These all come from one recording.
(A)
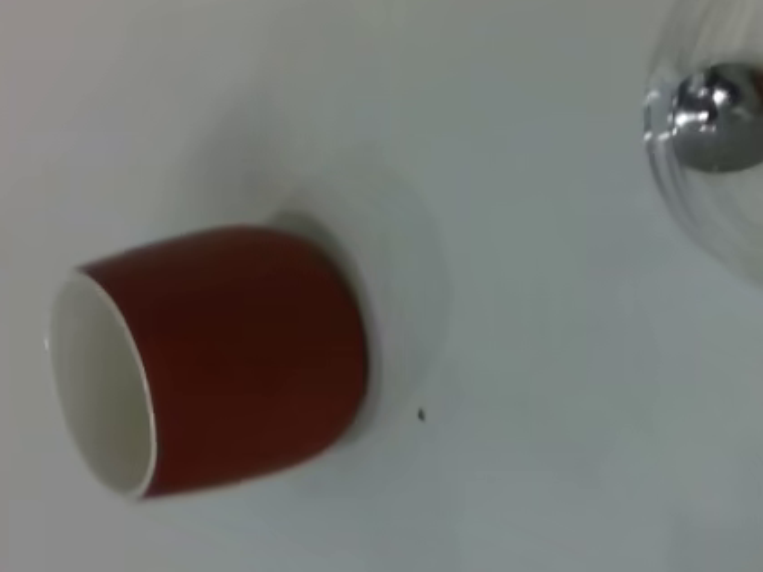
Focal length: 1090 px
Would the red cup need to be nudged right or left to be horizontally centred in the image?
Right.
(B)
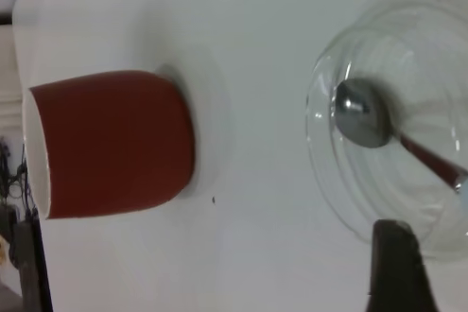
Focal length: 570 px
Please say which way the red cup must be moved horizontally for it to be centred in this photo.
Right.
